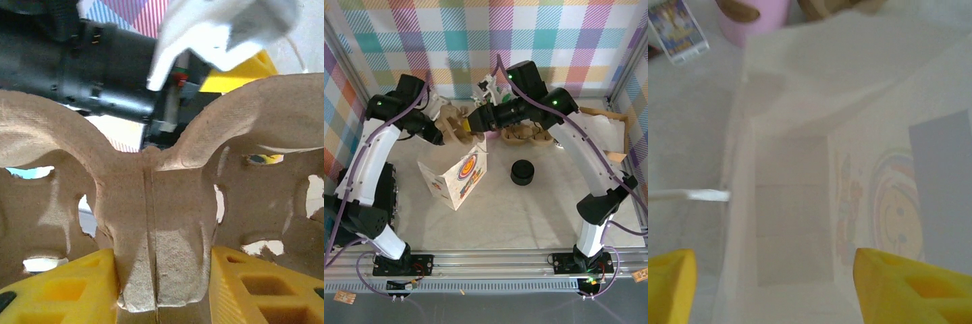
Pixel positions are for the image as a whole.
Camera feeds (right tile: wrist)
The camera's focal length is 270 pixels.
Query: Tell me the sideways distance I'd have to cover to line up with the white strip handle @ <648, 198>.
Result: 6.8 inches left
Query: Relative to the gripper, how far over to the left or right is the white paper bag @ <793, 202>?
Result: 1.2 inches right
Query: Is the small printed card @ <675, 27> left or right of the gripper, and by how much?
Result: 5.4 inches left
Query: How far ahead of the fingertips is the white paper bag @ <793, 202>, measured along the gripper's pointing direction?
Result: 9.7 inches
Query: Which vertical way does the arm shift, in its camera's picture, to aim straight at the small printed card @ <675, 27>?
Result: up
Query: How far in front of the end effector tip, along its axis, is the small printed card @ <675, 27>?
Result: 13.8 inches
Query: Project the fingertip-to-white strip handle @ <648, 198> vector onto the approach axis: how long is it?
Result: 9.5 inches
